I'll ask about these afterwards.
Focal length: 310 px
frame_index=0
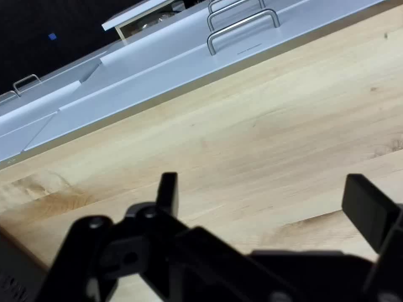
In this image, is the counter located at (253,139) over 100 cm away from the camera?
No
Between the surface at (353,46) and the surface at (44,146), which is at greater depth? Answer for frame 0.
surface at (44,146)
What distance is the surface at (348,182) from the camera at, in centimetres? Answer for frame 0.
15.7
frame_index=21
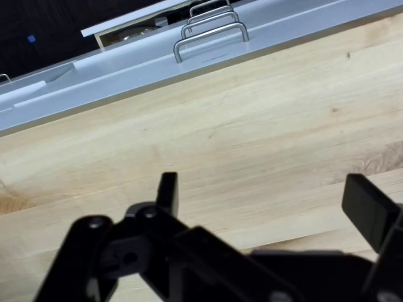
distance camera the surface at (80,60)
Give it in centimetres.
86.5
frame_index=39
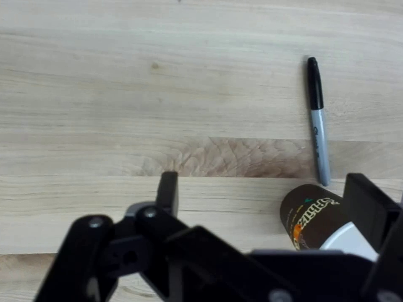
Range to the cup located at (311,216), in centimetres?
27.2
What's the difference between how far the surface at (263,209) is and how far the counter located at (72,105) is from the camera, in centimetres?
5.2
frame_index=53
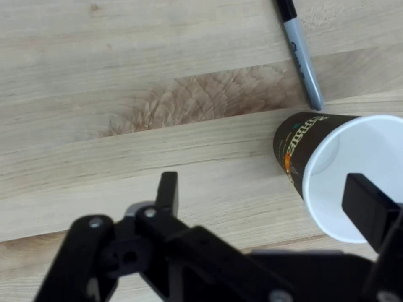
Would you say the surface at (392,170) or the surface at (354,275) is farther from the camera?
surface at (392,170)
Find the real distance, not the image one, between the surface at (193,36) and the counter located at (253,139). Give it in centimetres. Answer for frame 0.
31.6
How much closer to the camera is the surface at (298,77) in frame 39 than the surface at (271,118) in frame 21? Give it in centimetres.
6.2
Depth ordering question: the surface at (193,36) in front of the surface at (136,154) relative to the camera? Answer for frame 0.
No
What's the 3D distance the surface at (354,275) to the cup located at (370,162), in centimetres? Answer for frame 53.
18.9
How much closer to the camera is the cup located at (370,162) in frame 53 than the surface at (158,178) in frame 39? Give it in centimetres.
6.7
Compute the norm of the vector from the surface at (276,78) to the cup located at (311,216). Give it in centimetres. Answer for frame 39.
13.6
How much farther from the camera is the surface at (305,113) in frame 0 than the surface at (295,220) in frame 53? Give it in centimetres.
6.8
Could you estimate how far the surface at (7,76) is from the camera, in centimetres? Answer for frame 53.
26.5
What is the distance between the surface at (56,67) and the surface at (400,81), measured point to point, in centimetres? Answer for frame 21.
94.1
